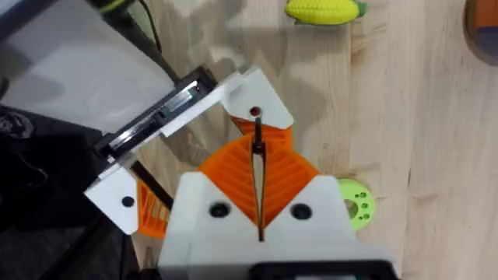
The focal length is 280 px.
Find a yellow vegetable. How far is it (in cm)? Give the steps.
Position in the image: (315, 12)
Edges: (286, 12), (364, 12)
Size in the image = 364 − 286 = 78 px
Physical size ≈ 9.2 cm
Distance from the camera = focal length × physical size ÷ size in the image = 280 × 9.2 ÷ 78 = 33.0 cm
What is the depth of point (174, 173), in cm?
44.1
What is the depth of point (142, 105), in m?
0.194
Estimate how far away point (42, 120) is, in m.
1.316
